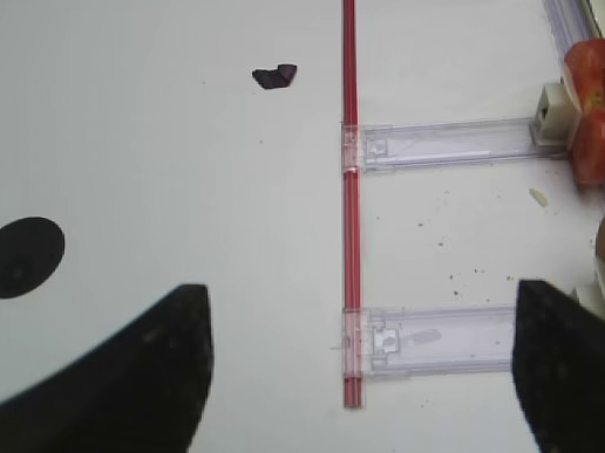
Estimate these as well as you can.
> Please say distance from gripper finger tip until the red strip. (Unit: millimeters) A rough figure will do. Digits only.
202
